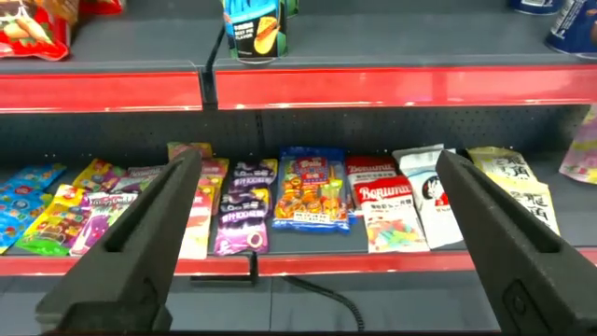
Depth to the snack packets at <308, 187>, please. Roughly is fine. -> ~70 centimetres
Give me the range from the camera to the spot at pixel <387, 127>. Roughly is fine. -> ~76 centimetres
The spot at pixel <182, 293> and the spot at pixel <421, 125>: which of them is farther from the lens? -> the spot at pixel <182, 293>
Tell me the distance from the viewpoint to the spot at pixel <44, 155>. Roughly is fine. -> ~80 centimetres
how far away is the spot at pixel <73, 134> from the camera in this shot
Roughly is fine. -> ~76 centimetres
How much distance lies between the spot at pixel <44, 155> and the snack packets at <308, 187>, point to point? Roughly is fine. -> ~70 centimetres
